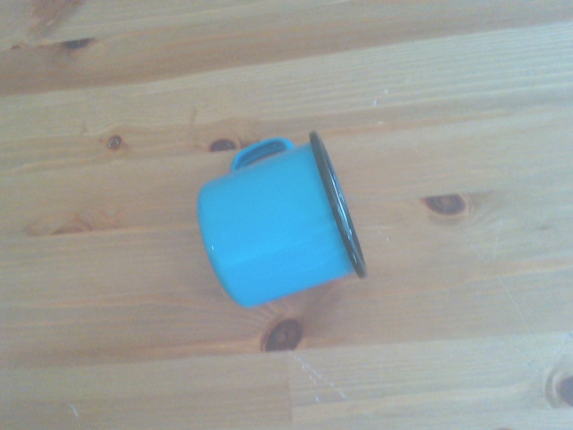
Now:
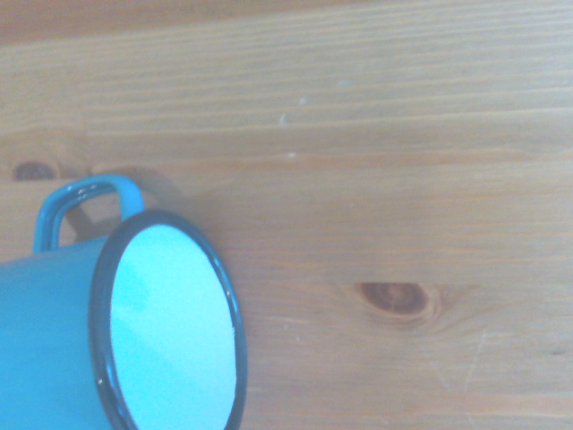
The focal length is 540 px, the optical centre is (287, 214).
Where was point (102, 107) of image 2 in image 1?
[268, 103]
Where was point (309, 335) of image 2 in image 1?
[393, 232]
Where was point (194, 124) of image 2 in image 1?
[322, 110]
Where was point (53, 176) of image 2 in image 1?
[235, 147]
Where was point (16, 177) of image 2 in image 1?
[211, 150]
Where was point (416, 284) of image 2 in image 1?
[457, 194]
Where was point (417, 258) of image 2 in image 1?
[457, 177]
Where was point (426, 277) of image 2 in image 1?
[463, 188]
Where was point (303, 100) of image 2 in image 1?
[385, 92]
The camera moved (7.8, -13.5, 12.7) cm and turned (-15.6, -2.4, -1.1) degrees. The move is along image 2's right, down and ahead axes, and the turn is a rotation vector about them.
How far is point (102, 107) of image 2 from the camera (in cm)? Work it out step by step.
In image 1: (268, 103)
Lens distortion: small
Without the rotation = (268, 103) rotated by (15.6, 2.4, 1.1) degrees = (294, -64)
Disparity in x = 294 - 102 = 192 px
Pixels from centre = 294 - 287 = 7 px
Depth = (focal length * move right - pixels from centre * move ahead) / disparity = (540 * 7.8 - 7 * 12.7) / 192 = (4212 - 88.9) / 192 = 4123.1 / 192 = 21.5 cm
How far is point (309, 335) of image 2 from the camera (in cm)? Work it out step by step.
In image 1: (393, 232)
Lens distortion: small
Without the rotation = (393, 232) rotated by (15.6, 2.4, 1.1) degrees = (421, 84)
Disparity in y = 84 - 335 = -251 px
Pixels from centre = 84 - 214 = -130 px
Depth = (focal length * move down - pixels from centre * move ahead) / disparity = (540 * (-13.5) - (-130) * 12.7) / (-251) = (-7290 - (-1651)) / (-251) = -5639 / (-251) = 22.5 cm
